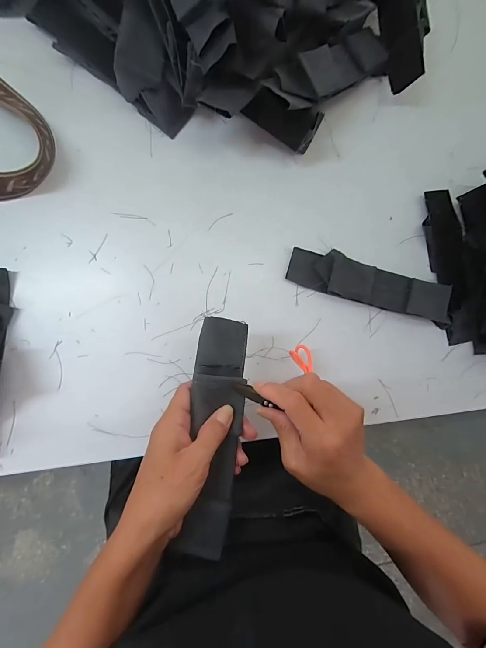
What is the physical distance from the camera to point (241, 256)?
36.6cm

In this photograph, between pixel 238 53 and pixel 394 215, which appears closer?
pixel 238 53

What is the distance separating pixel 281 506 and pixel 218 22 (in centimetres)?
47.0

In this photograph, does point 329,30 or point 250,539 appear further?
point 329,30

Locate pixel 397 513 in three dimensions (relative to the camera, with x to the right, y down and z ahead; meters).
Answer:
(0.130, 0.160, 0.255)

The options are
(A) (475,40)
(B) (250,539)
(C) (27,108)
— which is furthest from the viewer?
(A) (475,40)

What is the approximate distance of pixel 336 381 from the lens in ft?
1.234

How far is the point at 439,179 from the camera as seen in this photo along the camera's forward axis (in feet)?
1.330

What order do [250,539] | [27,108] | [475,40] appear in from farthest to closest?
[475,40]
[27,108]
[250,539]

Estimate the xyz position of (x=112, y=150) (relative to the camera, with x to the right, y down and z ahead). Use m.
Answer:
(-0.152, -0.203, 0.353)

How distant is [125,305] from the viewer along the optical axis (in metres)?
0.348

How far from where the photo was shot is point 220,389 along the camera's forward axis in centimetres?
25.5

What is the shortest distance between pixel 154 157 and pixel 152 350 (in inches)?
9.00

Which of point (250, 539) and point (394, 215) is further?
point (394, 215)

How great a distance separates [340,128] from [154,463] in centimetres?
42.7

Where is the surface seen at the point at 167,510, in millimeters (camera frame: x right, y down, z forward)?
(-52, 128, 208)

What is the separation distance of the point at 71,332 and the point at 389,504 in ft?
1.177

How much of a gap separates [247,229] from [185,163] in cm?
10.9

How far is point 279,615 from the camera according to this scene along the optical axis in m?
0.222

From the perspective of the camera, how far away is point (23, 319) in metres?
0.337

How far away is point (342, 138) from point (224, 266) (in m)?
0.224

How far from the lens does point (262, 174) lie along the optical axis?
0.372 meters

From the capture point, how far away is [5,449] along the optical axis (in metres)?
0.327
